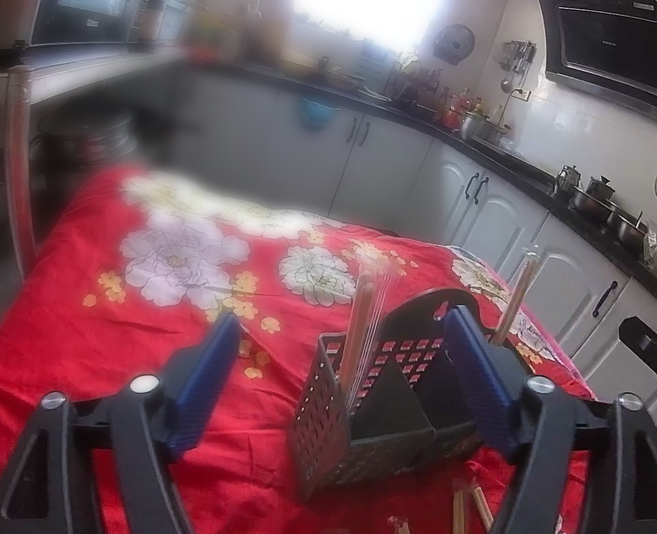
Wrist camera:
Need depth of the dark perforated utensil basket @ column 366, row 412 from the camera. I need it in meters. 0.26 m
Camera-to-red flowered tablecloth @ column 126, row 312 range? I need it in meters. 0.30 m
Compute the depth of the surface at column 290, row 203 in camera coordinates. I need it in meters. 1.66 m
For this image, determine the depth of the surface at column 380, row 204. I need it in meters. 1.78 m
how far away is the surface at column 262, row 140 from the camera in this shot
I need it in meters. 1.42 m
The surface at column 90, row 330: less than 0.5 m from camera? Yes
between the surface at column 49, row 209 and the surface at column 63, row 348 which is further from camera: The surface at column 49, row 209
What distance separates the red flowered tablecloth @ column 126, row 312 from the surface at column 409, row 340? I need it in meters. 0.27 m
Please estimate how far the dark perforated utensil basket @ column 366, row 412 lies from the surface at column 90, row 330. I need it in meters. 0.26 m
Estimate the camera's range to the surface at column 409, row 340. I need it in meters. 0.24 m
